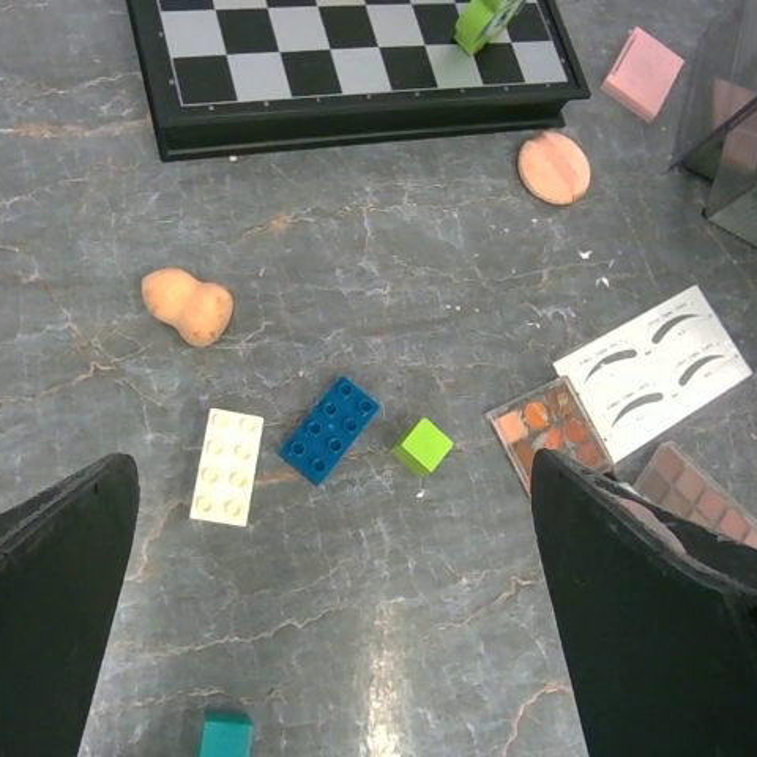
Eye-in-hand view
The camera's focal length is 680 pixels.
Looking at the picture, what's the actual width of the blue brick at (327,432), in mm? A rough figure will do. Just the number.
32

please estimate depth for the blue brick at (327,432)
Measure in mm. A rough figure will do. Just the number.
415

I'd like the real length of the blue brick at (327,432), please. Measure in mm. A rough figure will do. Just the number.
63

